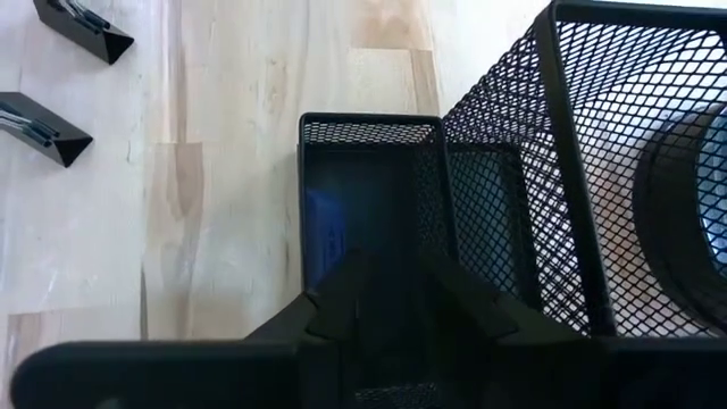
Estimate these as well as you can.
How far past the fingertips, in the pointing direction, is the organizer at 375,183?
2.2 inches
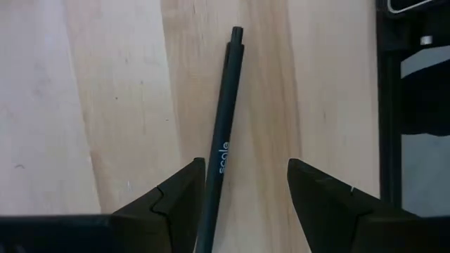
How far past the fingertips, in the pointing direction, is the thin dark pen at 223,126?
1.2 inches
